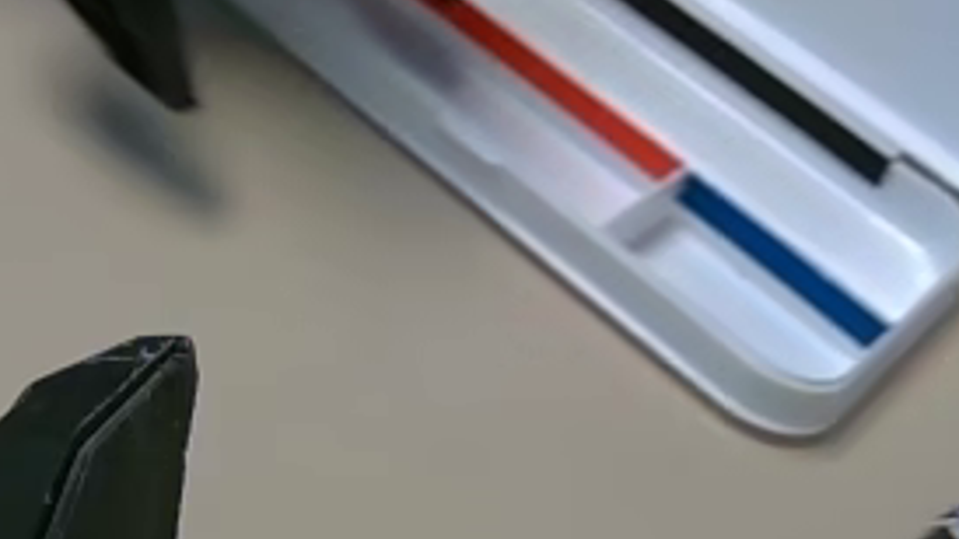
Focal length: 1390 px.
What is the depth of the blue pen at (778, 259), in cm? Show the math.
True size: about 5.7 cm
Edge pixels: (684, 185), (876, 337)
Size in pixels = sqrt((876 - 684)^2 + (337 - 185)^2) = 245 px
Depth = focal length * true size / size in pixels = 1390 * 5.7 / 245 = 32.3 cm
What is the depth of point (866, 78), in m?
0.320
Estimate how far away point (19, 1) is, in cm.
32.9
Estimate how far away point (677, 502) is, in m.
0.279
